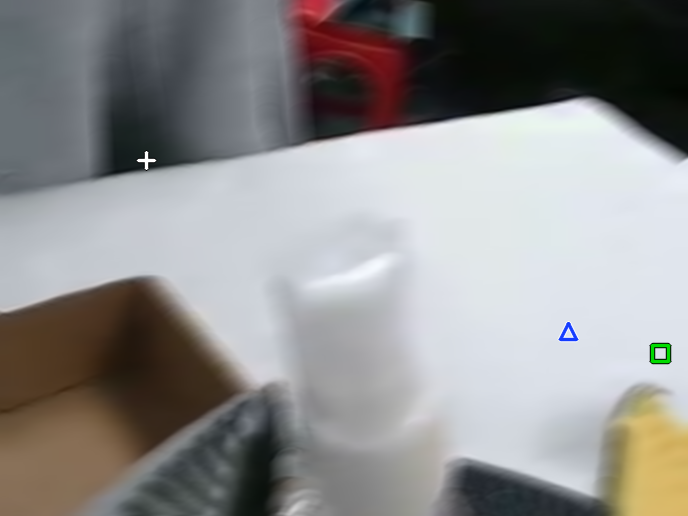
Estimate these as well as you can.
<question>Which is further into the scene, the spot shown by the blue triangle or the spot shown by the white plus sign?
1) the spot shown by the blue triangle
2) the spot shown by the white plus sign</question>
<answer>2)</answer>
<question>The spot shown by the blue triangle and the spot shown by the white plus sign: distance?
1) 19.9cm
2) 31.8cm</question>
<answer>2)</answer>
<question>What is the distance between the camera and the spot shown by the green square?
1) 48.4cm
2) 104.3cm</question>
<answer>1)</answer>
